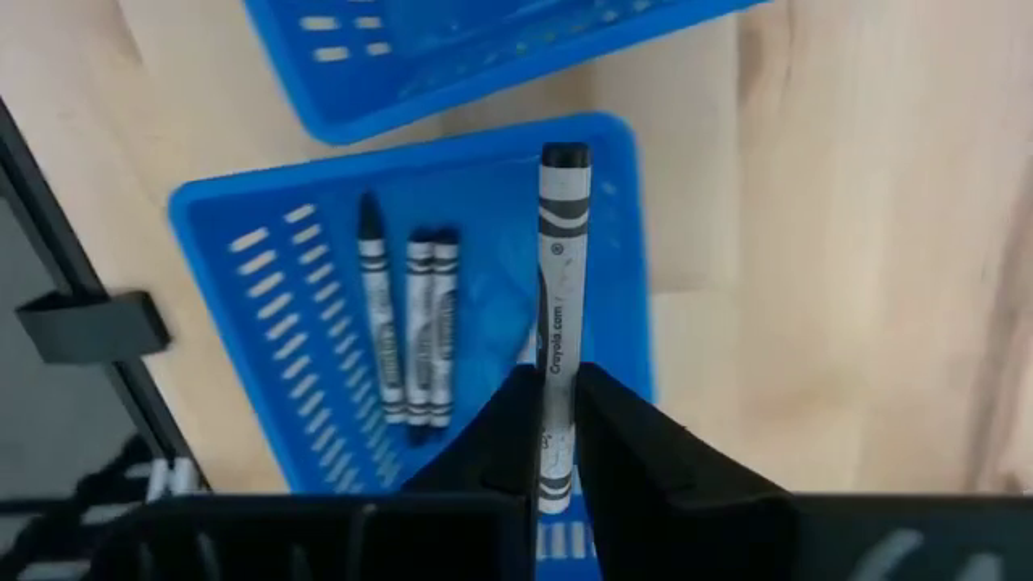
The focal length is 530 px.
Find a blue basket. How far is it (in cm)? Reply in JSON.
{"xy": [263, 223], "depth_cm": 14.9}
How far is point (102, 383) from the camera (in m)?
0.23
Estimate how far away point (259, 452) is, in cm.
23.6
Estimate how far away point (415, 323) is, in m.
0.18
